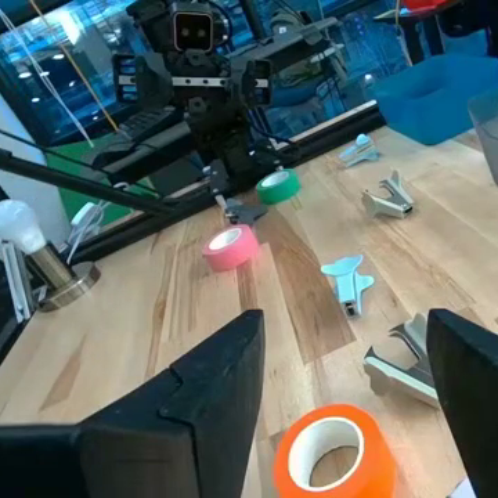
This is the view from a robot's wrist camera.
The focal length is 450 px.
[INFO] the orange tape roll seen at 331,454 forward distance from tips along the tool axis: 0.108m
